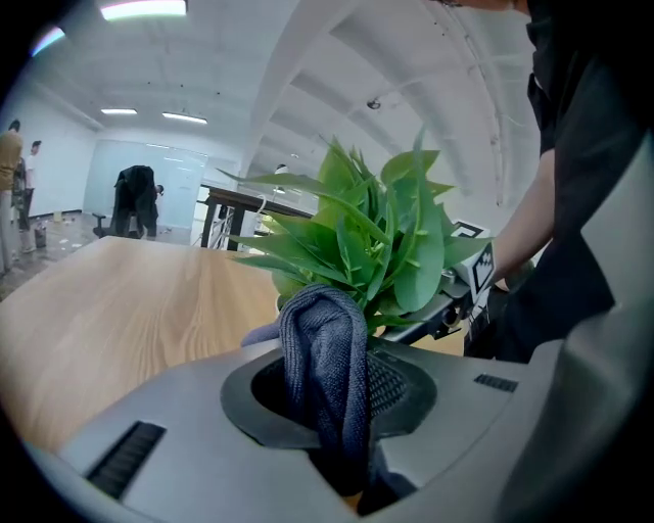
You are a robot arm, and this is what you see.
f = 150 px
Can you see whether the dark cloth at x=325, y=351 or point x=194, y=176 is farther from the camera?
Point x=194, y=176 is the farther one.
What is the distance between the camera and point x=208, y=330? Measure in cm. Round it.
The depth is 19 cm.
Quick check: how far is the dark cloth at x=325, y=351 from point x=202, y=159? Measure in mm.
My estimate is 5507 mm.
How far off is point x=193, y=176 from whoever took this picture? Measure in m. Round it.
About 3.17 m from the camera.
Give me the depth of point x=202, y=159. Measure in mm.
It's roughly 3189 mm from the lens.
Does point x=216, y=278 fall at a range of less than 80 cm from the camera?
Yes.
